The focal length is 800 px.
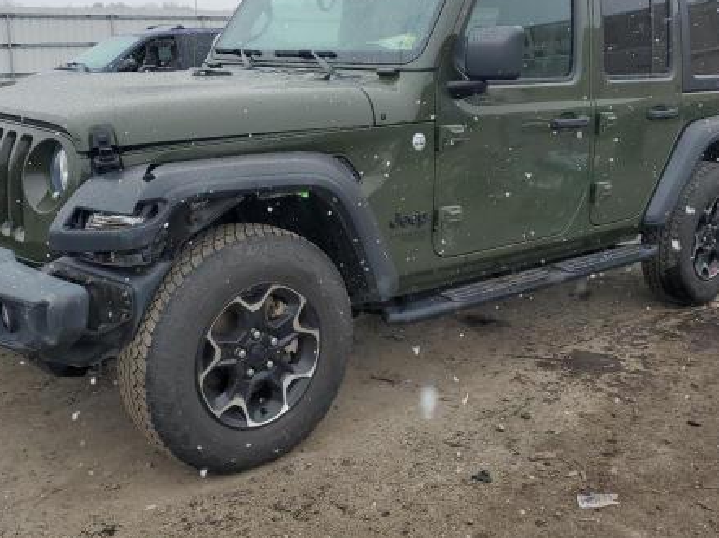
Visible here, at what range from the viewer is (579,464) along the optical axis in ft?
10.3

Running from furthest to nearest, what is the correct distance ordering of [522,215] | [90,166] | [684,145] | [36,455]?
[684,145], [522,215], [36,455], [90,166]

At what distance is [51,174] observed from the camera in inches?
110

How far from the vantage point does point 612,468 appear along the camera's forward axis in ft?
10.2

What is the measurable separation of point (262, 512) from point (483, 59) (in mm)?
1884

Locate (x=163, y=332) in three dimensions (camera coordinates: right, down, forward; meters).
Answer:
(-0.64, 0.21, 2.61)

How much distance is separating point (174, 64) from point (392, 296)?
8.68m

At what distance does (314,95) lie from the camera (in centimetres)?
303

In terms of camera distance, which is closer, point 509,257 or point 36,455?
point 36,455

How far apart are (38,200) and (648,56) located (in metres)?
3.24

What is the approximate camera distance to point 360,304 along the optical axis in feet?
11.0

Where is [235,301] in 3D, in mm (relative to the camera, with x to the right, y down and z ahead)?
(-433, 112, 2773)

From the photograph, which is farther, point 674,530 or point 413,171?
point 413,171

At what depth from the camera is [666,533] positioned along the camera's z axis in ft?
8.82

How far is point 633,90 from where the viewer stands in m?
4.20

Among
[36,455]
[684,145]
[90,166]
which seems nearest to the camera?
[90,166]

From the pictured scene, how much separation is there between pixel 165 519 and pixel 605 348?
2.63m

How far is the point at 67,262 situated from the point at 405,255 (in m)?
1.36

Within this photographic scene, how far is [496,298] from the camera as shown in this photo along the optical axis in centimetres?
366

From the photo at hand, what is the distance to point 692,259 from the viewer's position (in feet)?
15.9

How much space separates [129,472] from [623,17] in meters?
3.26

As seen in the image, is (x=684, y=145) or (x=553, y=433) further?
(x=684, y=145)

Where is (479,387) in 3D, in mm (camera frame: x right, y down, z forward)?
(561, 556, 3825)
